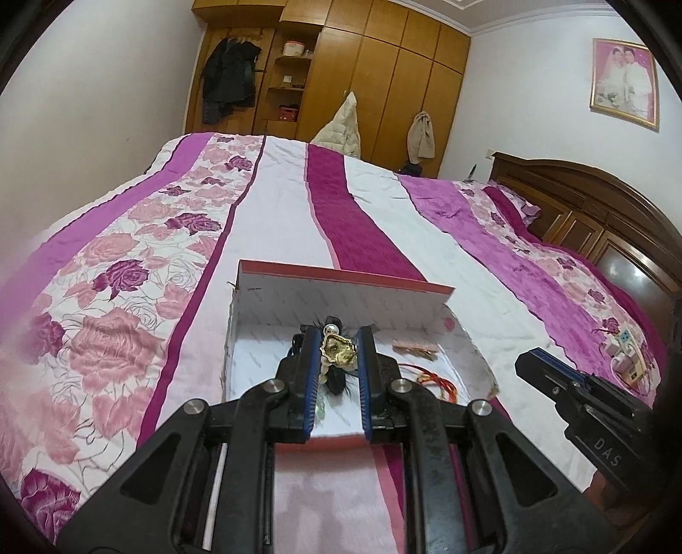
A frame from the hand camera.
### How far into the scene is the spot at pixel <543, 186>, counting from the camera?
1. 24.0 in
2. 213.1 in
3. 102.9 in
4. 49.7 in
4.

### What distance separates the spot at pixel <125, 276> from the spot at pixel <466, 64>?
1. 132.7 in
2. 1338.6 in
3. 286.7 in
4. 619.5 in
1.

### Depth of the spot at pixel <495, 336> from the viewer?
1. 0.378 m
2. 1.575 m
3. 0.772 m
1.

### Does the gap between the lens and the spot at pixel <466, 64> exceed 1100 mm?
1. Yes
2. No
1.

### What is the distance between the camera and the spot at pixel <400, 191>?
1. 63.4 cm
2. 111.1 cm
2.

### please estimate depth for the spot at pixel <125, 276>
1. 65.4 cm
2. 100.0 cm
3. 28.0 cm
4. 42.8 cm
3.

